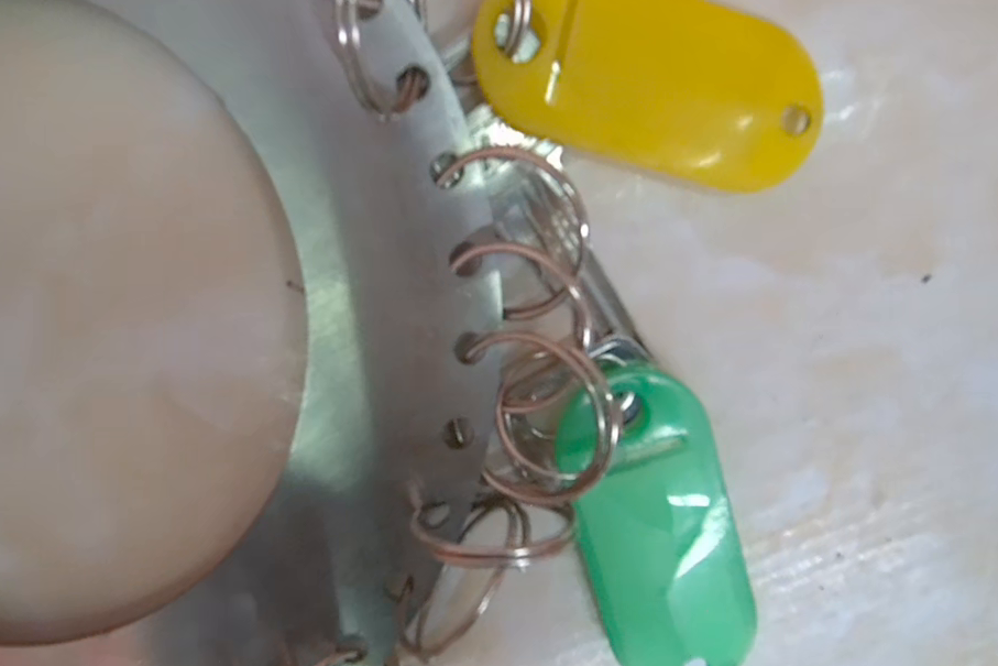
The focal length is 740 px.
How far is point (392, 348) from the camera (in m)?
0.108
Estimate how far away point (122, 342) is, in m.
0.109
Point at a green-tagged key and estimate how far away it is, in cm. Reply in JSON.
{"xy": [660, 547], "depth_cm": 10.8}
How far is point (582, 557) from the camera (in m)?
0.113
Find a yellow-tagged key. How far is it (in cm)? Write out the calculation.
Pixel: (660, 79)
Edges: (477, 21), (817, 130)
Apparent span = √((817 − 477)² + (130 − 21)²) = 357 px
True span ≈ 4.9 cm
Depth = focal length × true span ÷ apparent span = 740 × 4.9 ÷ 357 = 10.2 cm
